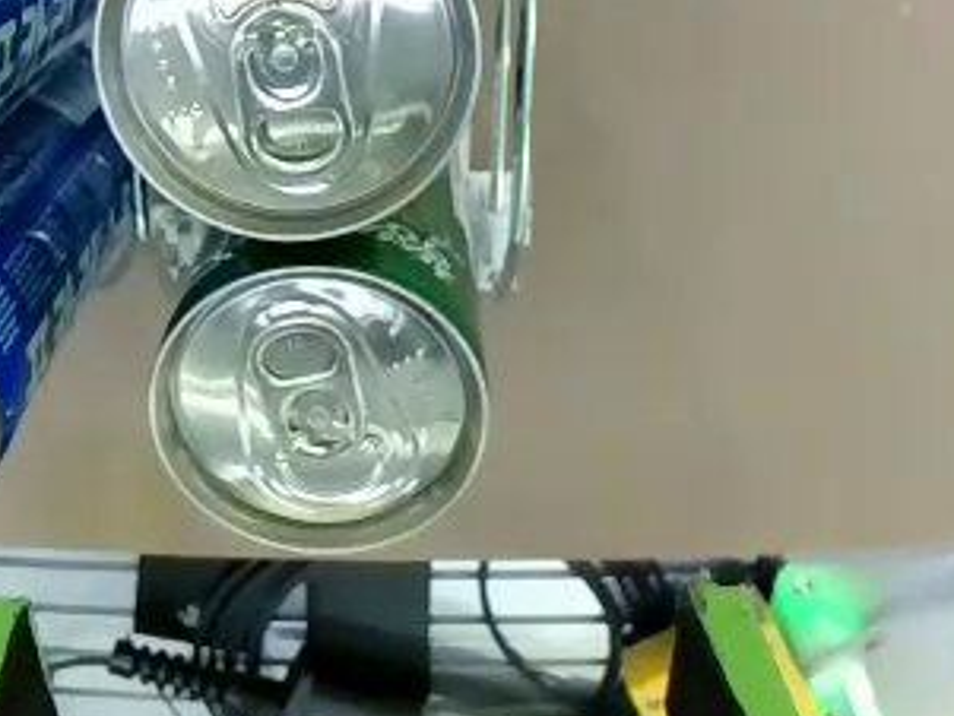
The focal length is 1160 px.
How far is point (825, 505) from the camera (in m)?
0.350
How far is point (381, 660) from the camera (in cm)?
55.0
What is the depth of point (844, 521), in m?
0.353
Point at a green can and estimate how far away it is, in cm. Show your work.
Location: (315, 384)
Edge pixels: (153, 430), (478, 347)
Apparent span = √((478 - 153)² + (430 - 347)²) = 335 px
True span ≈ 5.0 cm
Distance from the camera = focal length × true span / apparent span = 1160 × 5.0 / 335 = 17.3 cm
